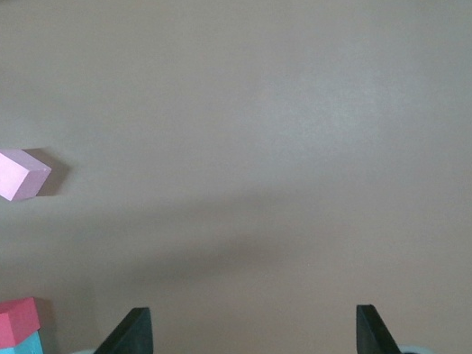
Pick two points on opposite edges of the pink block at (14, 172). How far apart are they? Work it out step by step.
Physical size ≈ 8.0 cm
Edge pixels: (0, 195), (27, 153)
Size in the image = √((27 - 0)² + (195 - 153)²) = 50 px
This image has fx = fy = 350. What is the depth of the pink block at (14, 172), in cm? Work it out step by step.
Distance from the camera = focal length · physical size / size in the image = 350 · 8.0 / 50 = 56.0 cm
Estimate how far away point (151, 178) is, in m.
0.61
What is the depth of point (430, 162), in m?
0.61
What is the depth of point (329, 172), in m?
0.61
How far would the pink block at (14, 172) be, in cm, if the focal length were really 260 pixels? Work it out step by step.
Distance from the camera = focal length · physical size / size in the image = 260 · 8.0 / 50 = 41.6 cm
